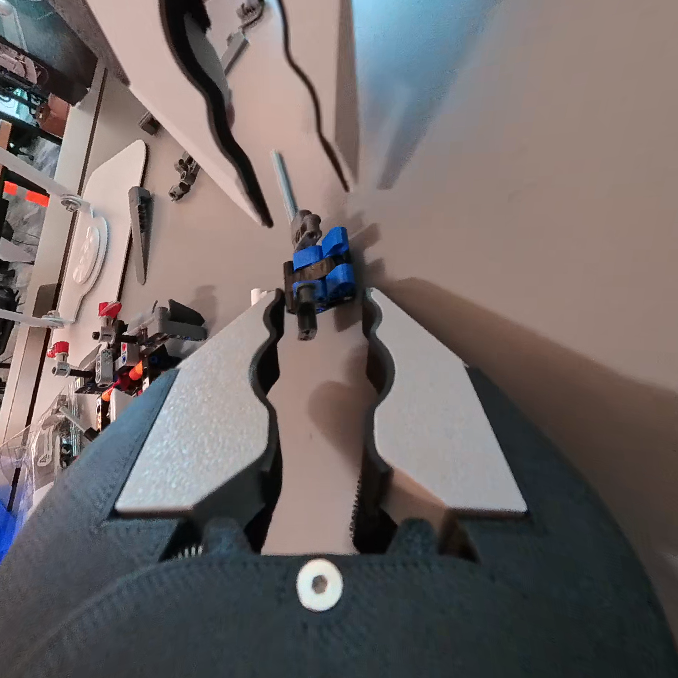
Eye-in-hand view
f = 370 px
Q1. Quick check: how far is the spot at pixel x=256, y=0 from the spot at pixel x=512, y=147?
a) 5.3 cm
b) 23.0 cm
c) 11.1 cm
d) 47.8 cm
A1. b)

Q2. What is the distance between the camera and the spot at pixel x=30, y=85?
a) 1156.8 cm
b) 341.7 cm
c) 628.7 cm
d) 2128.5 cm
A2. b)

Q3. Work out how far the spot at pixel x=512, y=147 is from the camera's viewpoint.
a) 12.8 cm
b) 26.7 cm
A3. a)

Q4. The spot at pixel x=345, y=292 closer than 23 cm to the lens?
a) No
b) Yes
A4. b)

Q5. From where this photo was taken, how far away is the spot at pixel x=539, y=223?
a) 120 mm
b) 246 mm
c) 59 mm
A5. a)

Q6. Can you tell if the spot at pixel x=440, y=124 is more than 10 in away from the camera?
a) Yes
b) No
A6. b)

